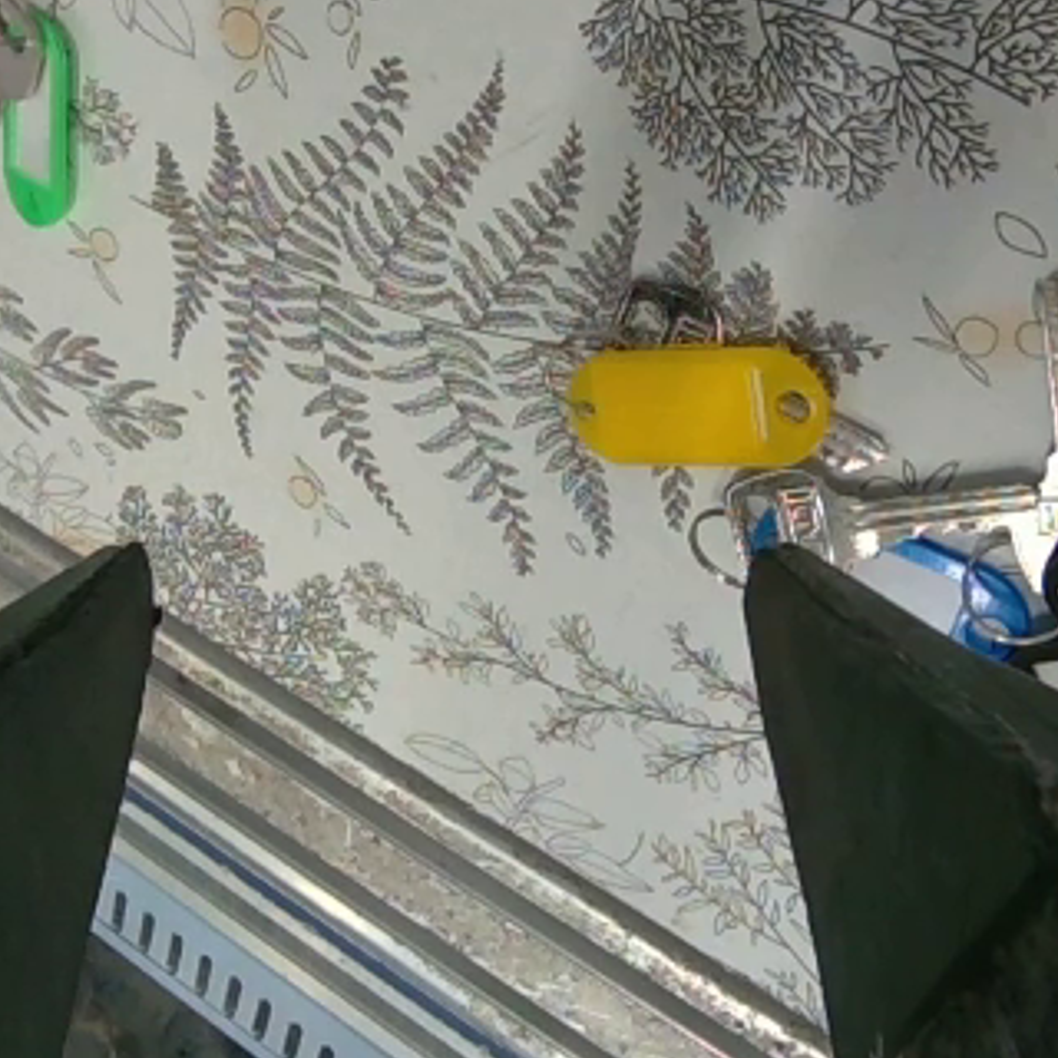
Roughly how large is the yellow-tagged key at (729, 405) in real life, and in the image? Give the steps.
True size ≈ 4.6 cm
Endpoints: (573, 405), (828, 405)
Size in the image = 828 − 573 = 255 px
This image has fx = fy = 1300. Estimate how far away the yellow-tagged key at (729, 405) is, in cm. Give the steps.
Depth = focal length × true size / size in the image = 1300 × 4.6 / 255 = 23.5 cm
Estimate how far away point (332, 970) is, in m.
0.345
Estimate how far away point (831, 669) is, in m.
0.119
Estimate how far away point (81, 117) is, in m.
0.287
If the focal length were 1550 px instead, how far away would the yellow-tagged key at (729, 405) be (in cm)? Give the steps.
Depth = focal length × true size / size in the image = 1550 × 4.6 / 255 = 28.0 cm
